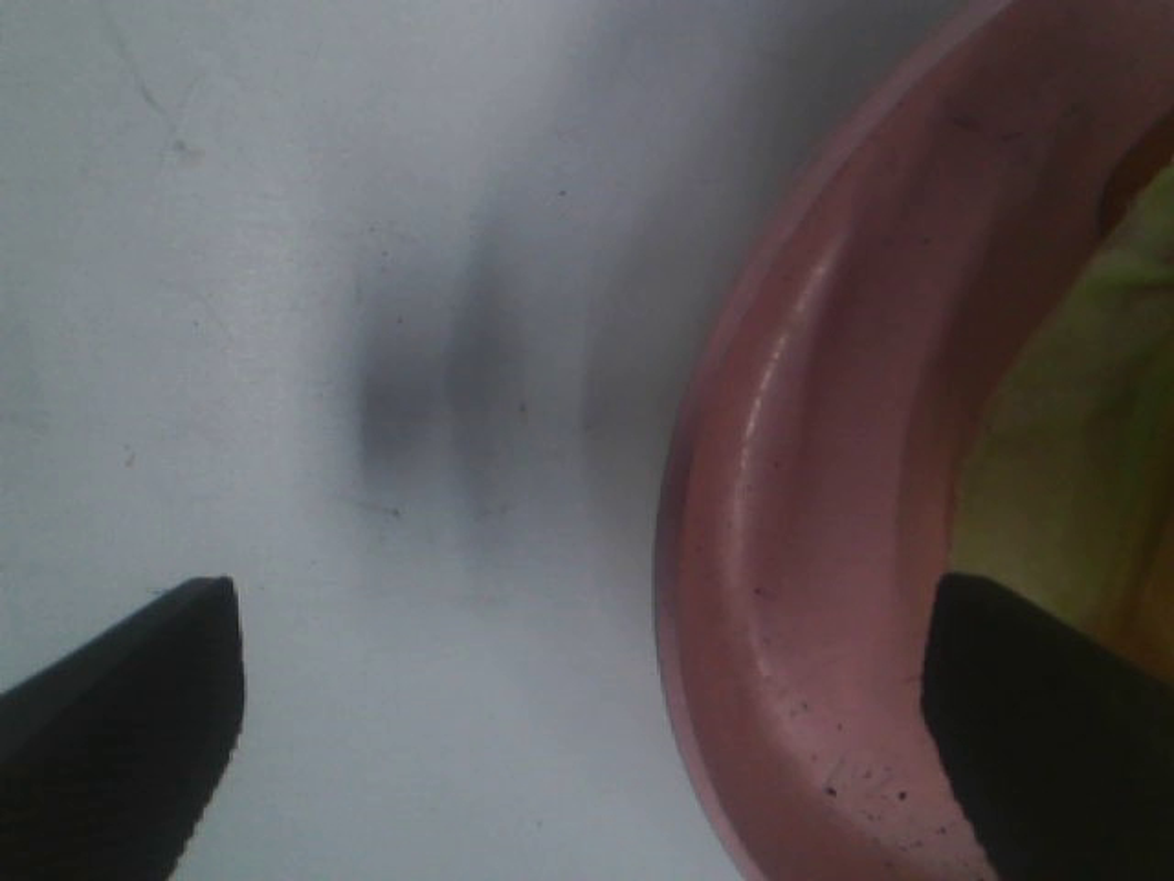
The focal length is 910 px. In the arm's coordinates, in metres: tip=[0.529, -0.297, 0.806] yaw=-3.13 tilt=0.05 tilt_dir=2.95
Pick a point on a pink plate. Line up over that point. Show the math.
Pink plate: at (808, 551)
Going straight down, the gripper lands at: (568, 478)
Gap right in the picture ≈ 0.043 m
Gap up in the picture ≈ -0.009 m
Picture right, in the arm's axes = (cos(yaw), sin(yaw)) = (cos(-3.13), sin(-3.13)) = (-1.000, -0.012)
Picture up, in the arm's axes = (-sin(yaw), cos(yaw)) = (0.012, -1.000)
Move = gap right · picture right + gap up · picture up = 0.043 · (-1.000, -0.012) + (-0.009) · (0.012, -1.000) = (-0.043, 0.008) m
Goal = tip + move = (0.529, -0.297) + (-0.043, 0.008) = (0.486, -0.289) m
Distance to move = √((-0.043)² + 0.008²) = 0.044 m
Lined up already (within 0.02 m)? 0.044 ≥ 0.02, so no
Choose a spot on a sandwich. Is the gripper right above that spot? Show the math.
Sandwich: at (1074, 423)
Going straight down, the gripper lands at: (568, 478)
Gap right in the picture ≈ 0.075 m
Gap up in the picture ≈ 0.021 m
Picture right, in the arm's axes = (cos(yaw), sin(yaw)) = (cos(-3.13), sin(-3.13)) = (-1.000, -0.012)
Picture up, in the arm's axes = (-sin(yaw), cos(yaw)) = (0.012, -1.000)
Move = gap right · picture right + gap up · picture up = 0.075 · (-1.000, -0.012) + 0.021 · (0.012, -1.000) = (-0.075, -0.022) m
Goal = tip + move = (0.529, -0.297) + (-0.075, -0.022) = (0.454, -0.319) m
Distance to move = √((-0.075)² + (-0.022)²) = 0.078 m
Lined up (within 0.02 m)? 0.078 ≥ 0.02, so no
